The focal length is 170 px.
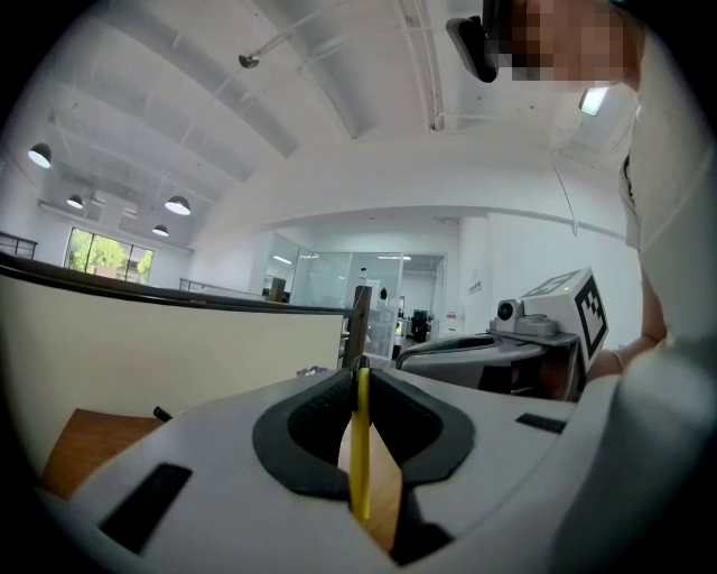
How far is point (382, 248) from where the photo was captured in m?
3.719

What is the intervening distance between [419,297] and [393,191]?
3116 mm

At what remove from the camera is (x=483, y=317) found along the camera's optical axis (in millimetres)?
1424

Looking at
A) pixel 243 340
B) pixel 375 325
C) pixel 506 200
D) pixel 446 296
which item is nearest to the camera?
pixel 243 340

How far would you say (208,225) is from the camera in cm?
358.1

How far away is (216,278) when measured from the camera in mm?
3091

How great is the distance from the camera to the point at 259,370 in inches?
20.96

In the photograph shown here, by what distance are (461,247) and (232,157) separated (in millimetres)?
4943

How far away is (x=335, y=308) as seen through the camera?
3.835ft

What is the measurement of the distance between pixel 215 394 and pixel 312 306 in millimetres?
628

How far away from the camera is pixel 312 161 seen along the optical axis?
237.3cm

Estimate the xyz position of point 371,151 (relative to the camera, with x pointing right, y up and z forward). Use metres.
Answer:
(0.174, 1.817, 1.960)

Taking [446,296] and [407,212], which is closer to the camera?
[407,212]

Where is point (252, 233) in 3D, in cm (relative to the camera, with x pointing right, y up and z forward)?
(-203.5, 97.1, 285.6)

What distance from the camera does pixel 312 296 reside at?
429.4cm

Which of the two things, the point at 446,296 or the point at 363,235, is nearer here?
the point at 446,296

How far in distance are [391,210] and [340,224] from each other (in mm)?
2662

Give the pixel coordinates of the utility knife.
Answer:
(359, 450)
